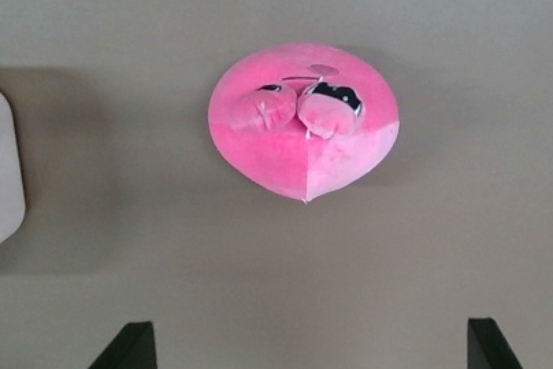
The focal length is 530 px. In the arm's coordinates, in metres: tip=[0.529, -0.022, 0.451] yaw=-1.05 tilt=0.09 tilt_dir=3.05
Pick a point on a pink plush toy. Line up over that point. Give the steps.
Pink plush toy: pixel (303, 113)
Spot straight below the gripper: (348, 141)
Error right in the picture ~ -0.036 m
Error up in the picture ~ 0.028 m
Picture right, in the arm's axes = (cos(yaw), sin(yaw)) = (cos(-1.05), sin(-1.05)) = (0.498, -0.867)
Picture up, in the arm's axes = (-sin(yaw), cos(yaw)) = (0.867, 0.498)
Move = error right * picture right + error up * picture up = -0.036 * (0.498, -0.867) + 0.028 * (0.867, 0.498) = (0.006, 0.045) m
Goal = tip + move = (0.529, -0.022) + (0.006, 0.045) = (0.535, 0.023) m
Length of the move = sqrt(0.006**2 + 0.045**2) = 0.045 m
Already lined up (within 0.02 m)? 0.045 >= 0.02, so no
